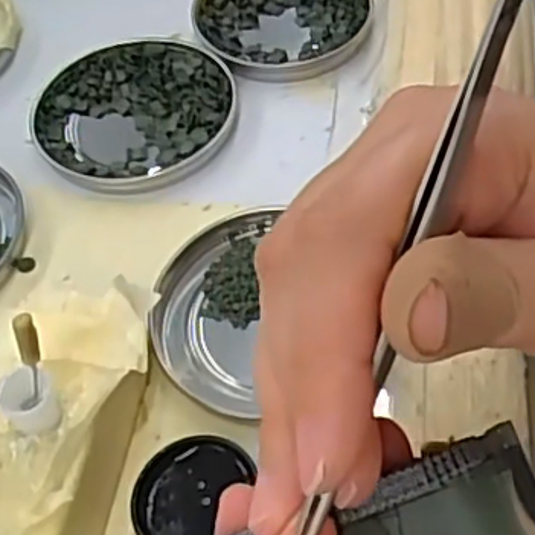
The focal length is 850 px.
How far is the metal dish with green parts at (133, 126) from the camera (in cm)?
34.3
